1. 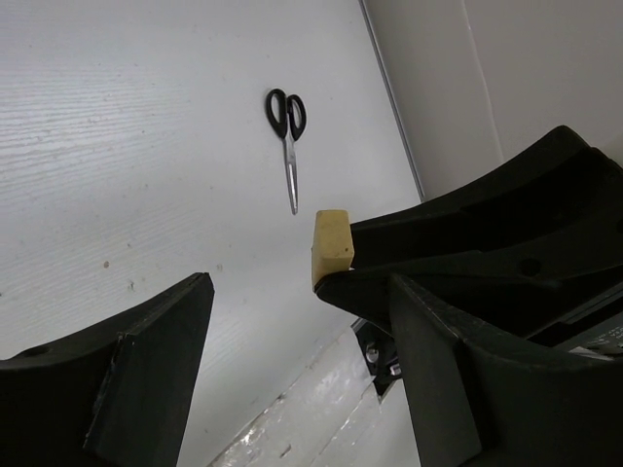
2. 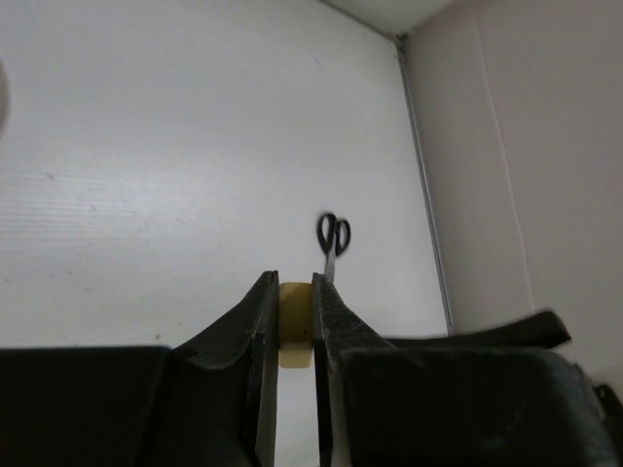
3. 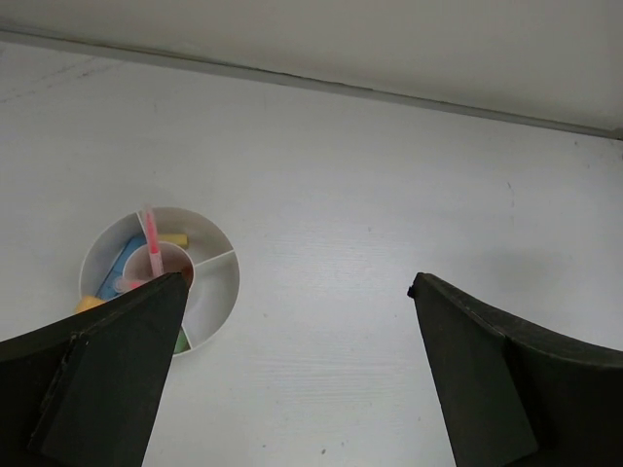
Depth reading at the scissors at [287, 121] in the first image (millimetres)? 485 millimeters
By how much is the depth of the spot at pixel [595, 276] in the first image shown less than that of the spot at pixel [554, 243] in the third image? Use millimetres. 464 millimeters
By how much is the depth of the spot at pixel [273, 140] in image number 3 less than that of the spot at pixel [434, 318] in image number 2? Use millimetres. 204 millimeters
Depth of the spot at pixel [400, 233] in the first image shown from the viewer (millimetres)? 171 millimeters
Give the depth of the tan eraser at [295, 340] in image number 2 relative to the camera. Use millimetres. 122 millimeters
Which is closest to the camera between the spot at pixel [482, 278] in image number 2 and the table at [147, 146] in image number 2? the table at [147, 146] in image number 2
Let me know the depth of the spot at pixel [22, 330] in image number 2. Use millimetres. 298 millimeters
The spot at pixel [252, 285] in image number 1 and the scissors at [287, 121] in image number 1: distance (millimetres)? 215 millimeters
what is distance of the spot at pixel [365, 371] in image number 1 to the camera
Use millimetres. 538 millimeters
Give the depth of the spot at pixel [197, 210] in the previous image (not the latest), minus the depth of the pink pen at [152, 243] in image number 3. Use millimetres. 82 millimeters
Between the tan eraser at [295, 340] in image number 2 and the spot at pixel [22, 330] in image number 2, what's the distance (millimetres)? 288 millimeters
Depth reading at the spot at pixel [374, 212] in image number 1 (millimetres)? 615 millimeters
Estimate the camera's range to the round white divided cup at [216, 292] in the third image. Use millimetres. 402 millimeters
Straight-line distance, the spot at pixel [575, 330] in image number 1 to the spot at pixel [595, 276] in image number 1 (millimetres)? 27 millimeters
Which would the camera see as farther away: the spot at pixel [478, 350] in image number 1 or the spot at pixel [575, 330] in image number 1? the spot at pixel [575, 330] in image number 1
